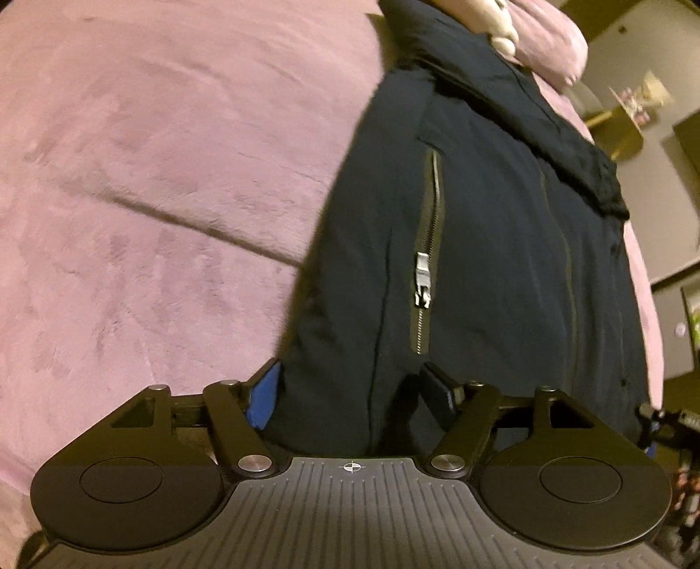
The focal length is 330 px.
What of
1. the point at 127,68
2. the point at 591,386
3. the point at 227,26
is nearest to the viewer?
the point at 127,68

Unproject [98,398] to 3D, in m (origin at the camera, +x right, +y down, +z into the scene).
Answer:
(-0.125, 0.054, 0.121)

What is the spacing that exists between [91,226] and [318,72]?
0.780 ft

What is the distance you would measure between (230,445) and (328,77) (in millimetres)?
307

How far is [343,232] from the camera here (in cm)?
18.5

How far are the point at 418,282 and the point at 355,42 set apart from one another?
320 millimetres

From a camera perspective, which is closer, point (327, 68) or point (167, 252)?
point (167, 252)

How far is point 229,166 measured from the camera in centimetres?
18.7

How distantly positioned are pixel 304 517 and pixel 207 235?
158 mm

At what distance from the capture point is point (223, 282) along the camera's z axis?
0.168 meters

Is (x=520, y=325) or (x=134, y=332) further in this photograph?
(x=520, y=325)

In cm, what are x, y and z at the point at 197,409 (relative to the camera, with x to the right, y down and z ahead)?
(-4.6, 3.6, 8.7)

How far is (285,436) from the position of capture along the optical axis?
0.133 metres

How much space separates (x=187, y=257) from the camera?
16.2cm

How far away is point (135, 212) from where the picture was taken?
0.152m

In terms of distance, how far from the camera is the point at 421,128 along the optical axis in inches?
10.24

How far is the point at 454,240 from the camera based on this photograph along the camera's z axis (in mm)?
227

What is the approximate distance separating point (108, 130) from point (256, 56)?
0.152 meters

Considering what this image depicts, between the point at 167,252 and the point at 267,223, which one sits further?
the point at 267,223

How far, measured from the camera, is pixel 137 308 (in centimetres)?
14.3

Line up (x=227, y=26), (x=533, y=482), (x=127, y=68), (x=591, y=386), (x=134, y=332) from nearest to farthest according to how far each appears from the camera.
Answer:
(x=533, y=482) → (x=134, y=332) → (x=127, y=68) → (x=227, y=26) → (x=591, y=386)

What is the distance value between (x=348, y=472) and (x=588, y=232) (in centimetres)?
44.6

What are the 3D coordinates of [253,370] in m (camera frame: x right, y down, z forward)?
(-0.051, 0.042, 0.163)
